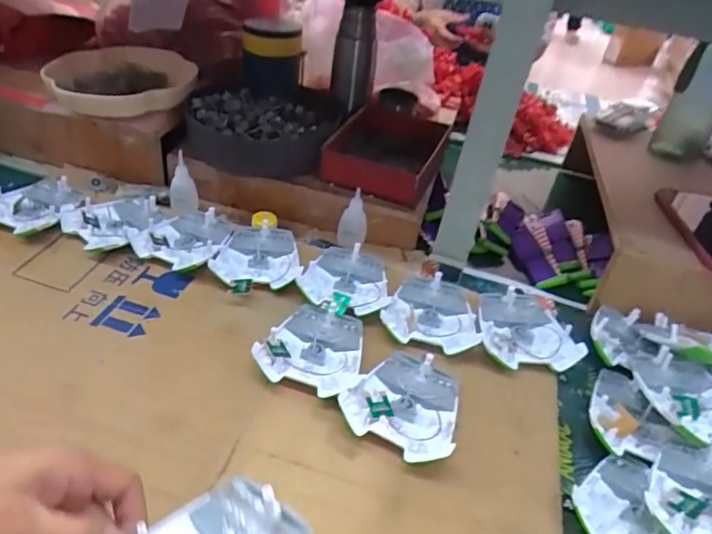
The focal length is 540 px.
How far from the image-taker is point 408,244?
68.8cm

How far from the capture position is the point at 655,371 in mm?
550

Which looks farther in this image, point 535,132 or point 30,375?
point 535,132

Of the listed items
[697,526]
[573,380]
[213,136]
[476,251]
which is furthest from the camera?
[476,251]

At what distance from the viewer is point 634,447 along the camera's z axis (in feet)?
1.621

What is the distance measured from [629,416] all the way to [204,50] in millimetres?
678

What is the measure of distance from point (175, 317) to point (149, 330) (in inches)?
1.13

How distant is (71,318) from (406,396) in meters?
0.337

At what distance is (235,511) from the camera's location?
1.105 ft

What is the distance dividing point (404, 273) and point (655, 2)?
36.0cm

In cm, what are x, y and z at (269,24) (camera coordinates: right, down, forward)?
(-12.7, -35.5, 78.8)

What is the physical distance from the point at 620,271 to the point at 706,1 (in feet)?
0.895

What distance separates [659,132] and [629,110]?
87 mm

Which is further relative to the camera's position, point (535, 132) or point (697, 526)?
point (535, 132)

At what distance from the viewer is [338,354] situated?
525mm

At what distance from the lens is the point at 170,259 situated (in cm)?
59.5

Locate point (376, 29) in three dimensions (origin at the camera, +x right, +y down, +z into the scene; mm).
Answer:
(30, -368, 842)

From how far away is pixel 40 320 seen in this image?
52.2cm

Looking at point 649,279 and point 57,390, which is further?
point 649,279

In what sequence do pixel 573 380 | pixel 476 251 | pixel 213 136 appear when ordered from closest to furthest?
pixel 573 380 < pixel 213 136 < pixel 476 251

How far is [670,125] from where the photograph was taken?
2.701 ft

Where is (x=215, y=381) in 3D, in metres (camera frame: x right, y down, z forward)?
(-0.131, 0.106, 0.497)

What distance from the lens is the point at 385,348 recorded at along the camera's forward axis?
21.85 inches
